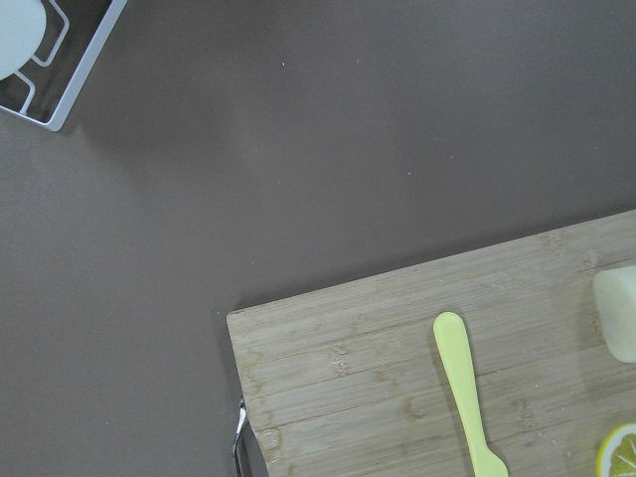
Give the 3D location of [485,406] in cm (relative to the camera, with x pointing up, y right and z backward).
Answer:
(-11.5, 11.6, -32.2)

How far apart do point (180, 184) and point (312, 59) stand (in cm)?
14.6

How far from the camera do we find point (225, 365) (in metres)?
0.342

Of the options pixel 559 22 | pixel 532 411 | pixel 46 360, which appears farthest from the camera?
pixel 559 22

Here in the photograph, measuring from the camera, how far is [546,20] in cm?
37.5

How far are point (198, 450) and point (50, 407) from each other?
4.52 inches

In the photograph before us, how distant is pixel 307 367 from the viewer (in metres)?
0.327

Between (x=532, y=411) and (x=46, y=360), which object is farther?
(x=46, y=360)

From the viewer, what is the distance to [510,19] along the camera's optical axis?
375 millimetres

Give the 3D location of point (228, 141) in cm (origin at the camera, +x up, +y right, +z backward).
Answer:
(7.9, -7.1, -36.5)

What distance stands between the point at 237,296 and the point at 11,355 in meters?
0.174

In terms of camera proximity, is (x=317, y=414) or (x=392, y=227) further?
(x=392, y=227)

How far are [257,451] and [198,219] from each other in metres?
0.177

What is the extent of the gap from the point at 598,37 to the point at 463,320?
0.258 m

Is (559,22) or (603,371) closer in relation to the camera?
(603,371)

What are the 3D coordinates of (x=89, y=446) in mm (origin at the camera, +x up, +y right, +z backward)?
(-150, -166, -335)

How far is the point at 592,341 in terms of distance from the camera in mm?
326

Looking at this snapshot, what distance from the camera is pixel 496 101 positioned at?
1.202ft

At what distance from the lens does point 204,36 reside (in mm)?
378

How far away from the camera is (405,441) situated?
1.049ft

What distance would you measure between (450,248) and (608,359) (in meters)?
0.132

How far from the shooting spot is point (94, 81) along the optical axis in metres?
0.374

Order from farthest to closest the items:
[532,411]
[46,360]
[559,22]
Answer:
[559,22] > [46,360] > [532,411]
